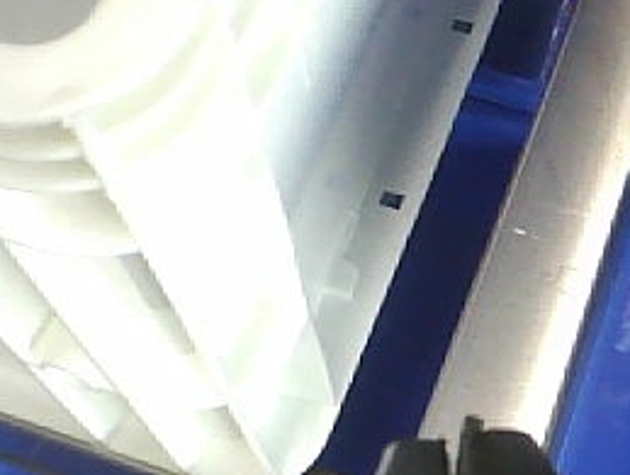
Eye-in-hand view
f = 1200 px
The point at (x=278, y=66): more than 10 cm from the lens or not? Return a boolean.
true
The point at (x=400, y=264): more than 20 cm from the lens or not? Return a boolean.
true
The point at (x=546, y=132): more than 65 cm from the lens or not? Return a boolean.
false
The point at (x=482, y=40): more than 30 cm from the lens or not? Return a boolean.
true
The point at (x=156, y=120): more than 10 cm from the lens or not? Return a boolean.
true
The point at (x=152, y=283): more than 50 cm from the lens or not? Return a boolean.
false
